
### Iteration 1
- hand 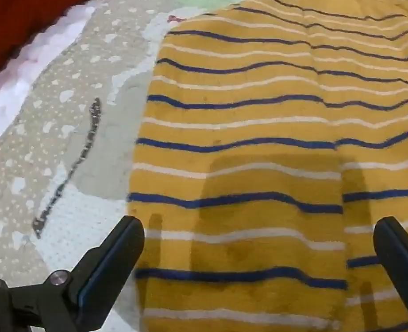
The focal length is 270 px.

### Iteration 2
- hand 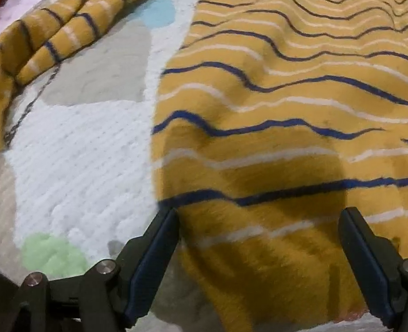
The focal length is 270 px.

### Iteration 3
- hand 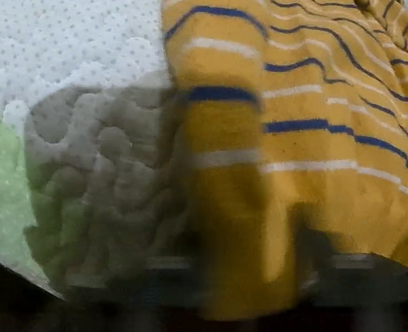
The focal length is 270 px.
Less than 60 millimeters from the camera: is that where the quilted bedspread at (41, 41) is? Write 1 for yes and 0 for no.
0
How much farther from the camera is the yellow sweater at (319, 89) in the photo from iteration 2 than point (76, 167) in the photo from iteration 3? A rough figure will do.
48 millimeters
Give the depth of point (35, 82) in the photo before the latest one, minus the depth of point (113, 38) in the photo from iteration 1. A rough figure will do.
-83 millimeters
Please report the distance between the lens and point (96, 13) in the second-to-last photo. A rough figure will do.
Approx. 204 millimeters
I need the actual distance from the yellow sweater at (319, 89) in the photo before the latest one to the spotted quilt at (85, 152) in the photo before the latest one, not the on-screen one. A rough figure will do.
Approx. 152 millimeters
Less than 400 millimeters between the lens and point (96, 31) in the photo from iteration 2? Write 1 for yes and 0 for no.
1
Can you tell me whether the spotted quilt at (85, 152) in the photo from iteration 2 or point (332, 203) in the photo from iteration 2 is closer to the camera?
Point (332, 203) in the photo from iteration 2
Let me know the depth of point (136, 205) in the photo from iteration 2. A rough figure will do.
Approx. 147 millimeters
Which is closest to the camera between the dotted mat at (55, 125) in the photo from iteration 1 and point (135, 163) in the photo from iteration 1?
Point (135, 163) in the photo from iteration 1
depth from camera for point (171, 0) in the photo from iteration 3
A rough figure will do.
Approx. 128 millimeters
